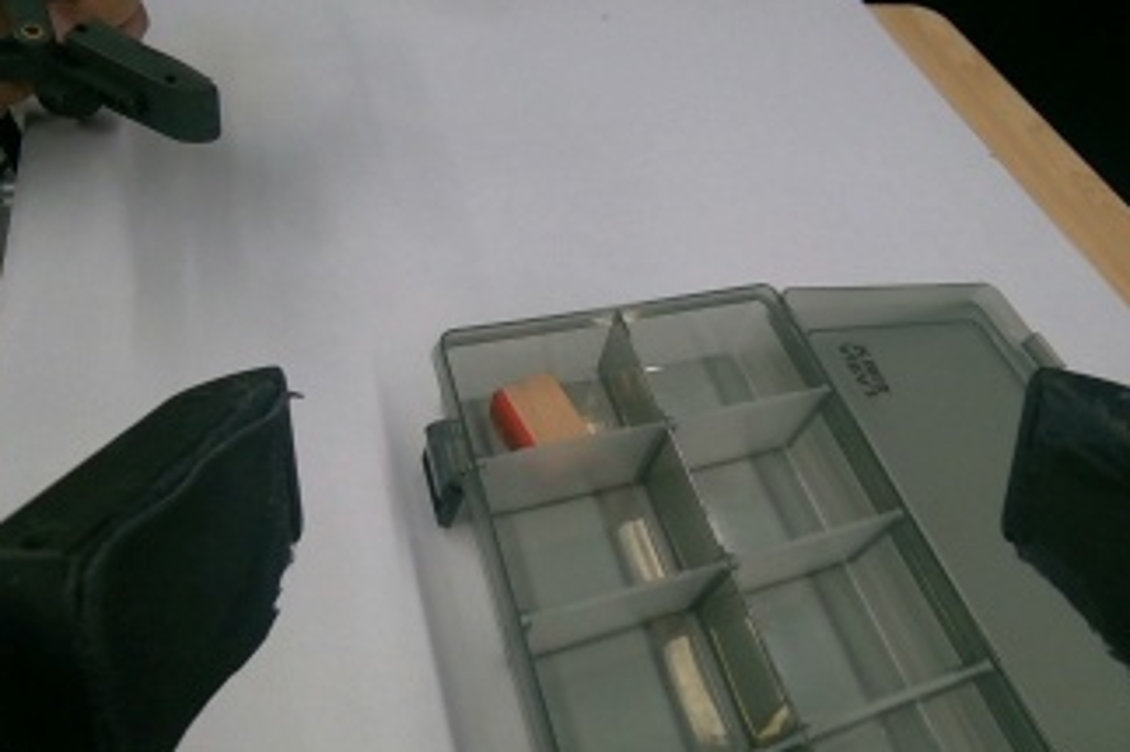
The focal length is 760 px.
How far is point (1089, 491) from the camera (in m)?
0.075
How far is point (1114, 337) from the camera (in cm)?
37.8
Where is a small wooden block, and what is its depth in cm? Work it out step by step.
Pixel: (533, 410)
Endpoints: (495, 418), (571, 403)
Apparent size = √((571 - 495)² + (418 - 403)²) = 77 px
True size ≈ 2.7 cm
Depth = focal length · true size / apparent size = 760 · 2.7 / 77 = 26.6 cm
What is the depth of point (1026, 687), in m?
0.249
